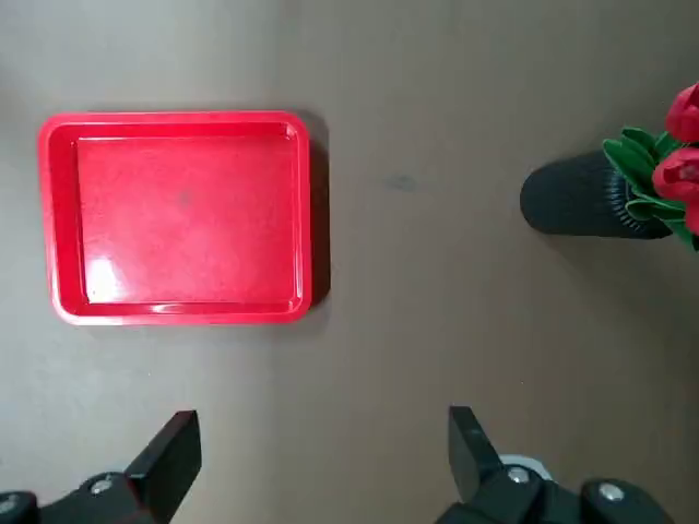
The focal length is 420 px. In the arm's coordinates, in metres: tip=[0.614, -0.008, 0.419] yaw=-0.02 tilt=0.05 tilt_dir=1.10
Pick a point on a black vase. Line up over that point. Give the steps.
Black vase: pixel (579, 195)
Spot straight below the gripper: (339, 282)
Gap right in the image ≈ 0.244 m
Gap up in the image ≈ 0.103 m
Image right, in the arm's axes = (cos(yaw), sin(yaw)) = (cos(-0.02), sin(-0.02)) = (1.000, -0.020)
Image up, in the arm's axes = (-sin(yaw), cos(yaw)) = (0.020, 1.000)
Move = gap right × image right + gap up × image up = 0.244 × (1.000, -0.020) + 0.103 × (0.020, 1.000) = (0.246, 0.098) m
Goal = tip + move = (0.614, -0.008) + (0.246, 0.098) = (0.860, 0.090) m
Distance to move = √(0.246² + 0.098²) = 0.265 m
Lined up before moving (within 0.02 m)? 0.265 ≥ 0.02, so no
